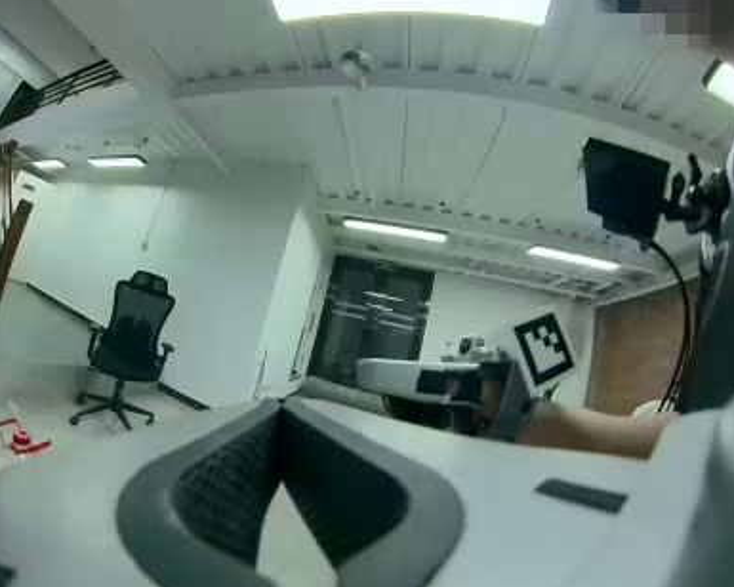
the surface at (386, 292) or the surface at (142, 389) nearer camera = the surface at (142, 389)
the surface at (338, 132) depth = 2.37 m
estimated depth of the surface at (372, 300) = 5.33 m
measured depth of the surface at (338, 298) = 5.34 m
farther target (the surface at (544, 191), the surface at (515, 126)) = the surface at (544, 191)
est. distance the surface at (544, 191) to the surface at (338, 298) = 3.65 m
